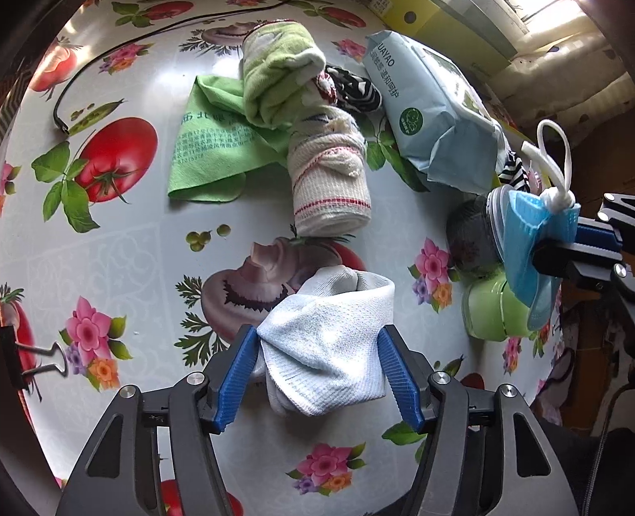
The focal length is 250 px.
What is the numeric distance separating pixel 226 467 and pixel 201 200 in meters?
0.17

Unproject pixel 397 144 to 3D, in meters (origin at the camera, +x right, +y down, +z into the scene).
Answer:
(0.067, -0.095, 0.183)

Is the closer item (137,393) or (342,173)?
(137,393)

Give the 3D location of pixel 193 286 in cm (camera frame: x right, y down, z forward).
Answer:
(-6.8, 1.5, 12.3)

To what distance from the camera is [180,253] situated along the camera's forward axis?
0.402ft

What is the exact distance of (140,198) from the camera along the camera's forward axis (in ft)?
0.39

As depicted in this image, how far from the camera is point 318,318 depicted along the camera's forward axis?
105 millimetres

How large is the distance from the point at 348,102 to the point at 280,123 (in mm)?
67

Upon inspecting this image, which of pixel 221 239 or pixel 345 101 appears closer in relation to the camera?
pixel 221 239

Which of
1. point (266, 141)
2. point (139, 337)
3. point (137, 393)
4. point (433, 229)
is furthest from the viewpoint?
point (433, 229)

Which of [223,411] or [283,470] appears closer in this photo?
[223,411]

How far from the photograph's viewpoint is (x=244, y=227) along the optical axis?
137mm

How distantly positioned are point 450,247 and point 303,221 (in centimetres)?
13.8

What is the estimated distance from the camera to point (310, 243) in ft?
0.49

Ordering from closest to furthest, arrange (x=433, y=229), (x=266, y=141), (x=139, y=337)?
(x=139, y=337), (x=266, y=141), (x=433, y=229)

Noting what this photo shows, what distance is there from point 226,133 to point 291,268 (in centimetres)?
9.5

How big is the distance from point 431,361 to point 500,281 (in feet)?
0.28

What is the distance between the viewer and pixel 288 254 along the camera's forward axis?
0.469 feet

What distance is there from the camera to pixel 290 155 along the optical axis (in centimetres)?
12.7

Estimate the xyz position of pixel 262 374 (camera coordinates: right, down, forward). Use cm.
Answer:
(-2.8, 5.7, 11.1)

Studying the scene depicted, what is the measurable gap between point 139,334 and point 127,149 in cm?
12.0

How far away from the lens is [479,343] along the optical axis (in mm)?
190

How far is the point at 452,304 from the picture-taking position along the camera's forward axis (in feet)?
0.60
